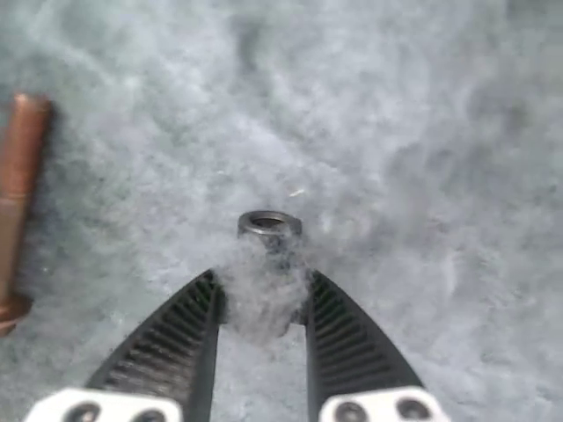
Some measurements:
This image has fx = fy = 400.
Query: Find the distance between pixel <427, 83> and the camera. Give it in mm.
Result: 108 mm.
Query: Is pixel <225, 72> further back in the scene than pixel <102, 398>?
Result: Yes.
Query: How far away from the viewer does pixel <7, 204> sit? Give it in mm.
Result: 113 mm.
Query: Tell me the distance between the camera and pixel <288, 204>. Give it in mm.
Result: 119 mm.
